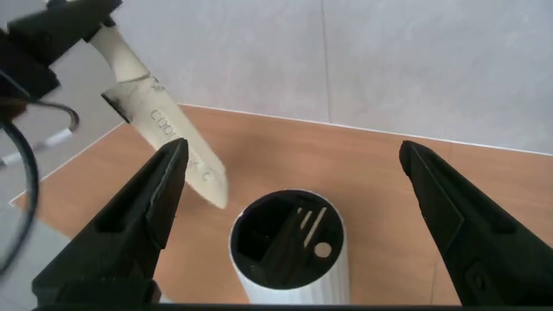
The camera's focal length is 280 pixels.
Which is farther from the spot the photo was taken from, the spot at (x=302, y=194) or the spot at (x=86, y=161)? The spot at (x=86, y=161) is deeper.
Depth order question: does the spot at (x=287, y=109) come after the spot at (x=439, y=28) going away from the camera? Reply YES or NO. YES
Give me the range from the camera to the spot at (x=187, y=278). 545mm, roughly.
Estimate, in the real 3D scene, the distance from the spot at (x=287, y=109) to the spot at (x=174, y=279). About 563mm, straight-line.
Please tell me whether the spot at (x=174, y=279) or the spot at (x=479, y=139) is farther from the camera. Probably the spot at (x=479, y=139).
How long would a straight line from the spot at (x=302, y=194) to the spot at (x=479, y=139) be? roughly 535mm
